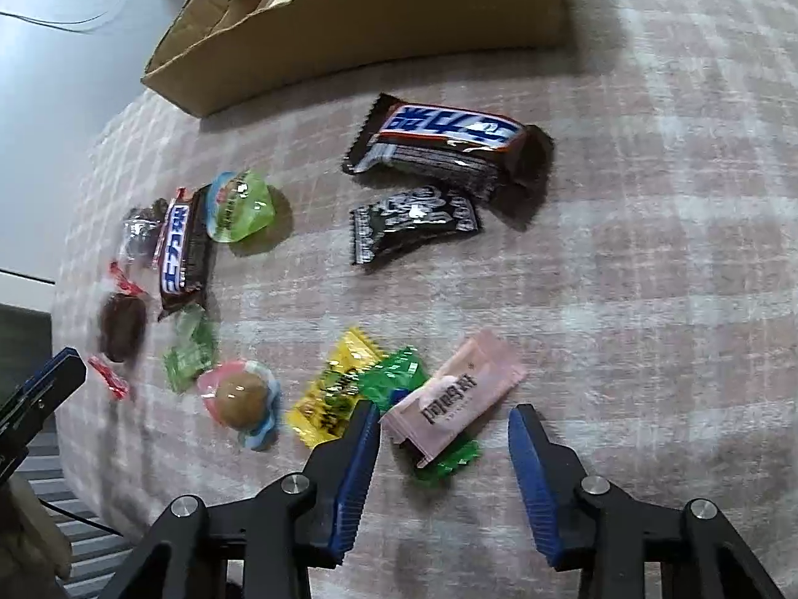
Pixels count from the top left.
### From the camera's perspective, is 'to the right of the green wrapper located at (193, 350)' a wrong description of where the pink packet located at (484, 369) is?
No.

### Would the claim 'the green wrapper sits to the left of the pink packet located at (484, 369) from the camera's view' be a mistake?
No.

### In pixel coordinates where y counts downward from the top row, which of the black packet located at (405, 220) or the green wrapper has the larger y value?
The green wrapper.

